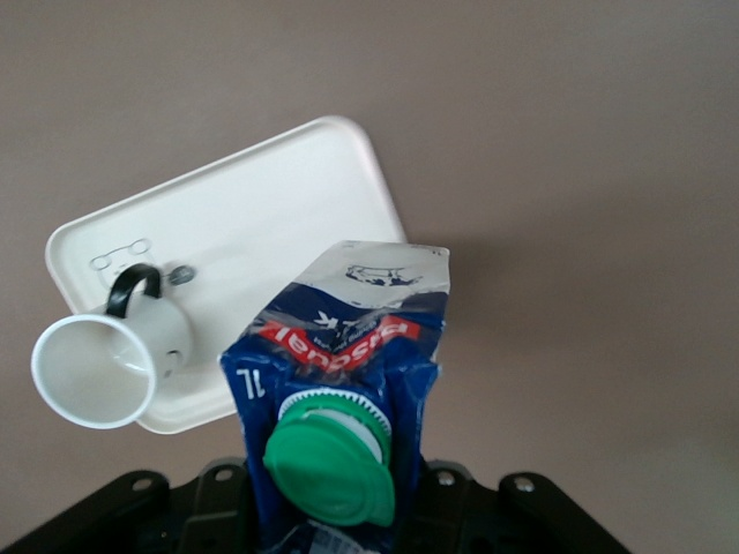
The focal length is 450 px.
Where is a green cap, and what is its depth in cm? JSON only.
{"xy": [329, 456], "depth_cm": 10.8}
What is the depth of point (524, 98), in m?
0.374
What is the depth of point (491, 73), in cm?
37.0
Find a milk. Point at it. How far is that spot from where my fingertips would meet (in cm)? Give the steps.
Where the fingertips would meet: at (343, 441), depth: about 16.4 cm
Milk: at (348, 359), depth: about 12.0 cm
Forward = object depth - fingertip depth = 12.0 - 16.4 = -4.4 cm
Right of the fingertips: about 0.4 cm
Down from the fingertips: about -3.8 cm
Distance = sqrt(forward^2 + right^2 + down^2) = sqrt((-4.4)^2 + 0.4^2 + (-3.8)^2) = 5.8 cm
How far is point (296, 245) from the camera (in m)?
0.404
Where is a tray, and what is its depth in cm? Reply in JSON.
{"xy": [255, 208], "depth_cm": 39.7}
